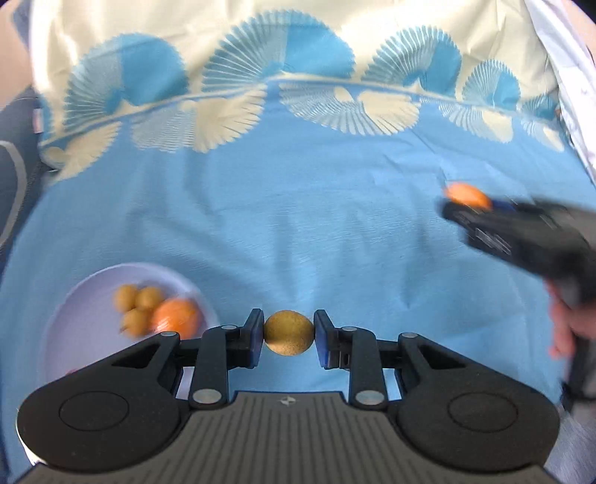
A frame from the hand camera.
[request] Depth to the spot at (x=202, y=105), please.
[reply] Roughly 39.6 cm.
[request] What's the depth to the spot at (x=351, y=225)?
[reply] 29.0 cm, roughly.
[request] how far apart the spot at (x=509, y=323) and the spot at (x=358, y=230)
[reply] ~19.7 cm
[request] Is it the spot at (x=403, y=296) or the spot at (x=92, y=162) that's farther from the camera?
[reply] That would be the spot at (x=92, y=162).
